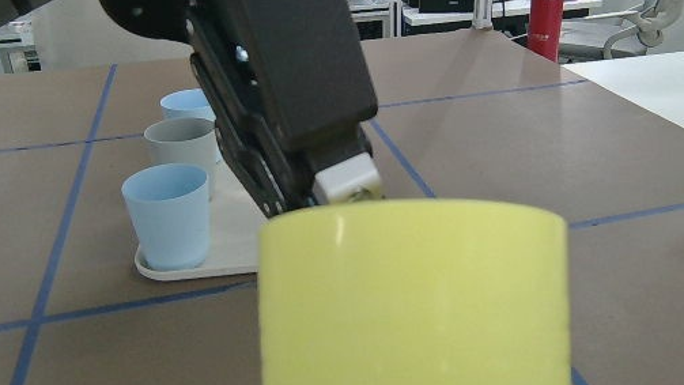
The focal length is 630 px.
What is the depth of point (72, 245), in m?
0.642
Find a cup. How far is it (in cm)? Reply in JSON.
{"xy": [165, 196], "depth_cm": 60.9}
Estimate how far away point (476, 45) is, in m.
1.292
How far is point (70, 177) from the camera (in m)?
0.784
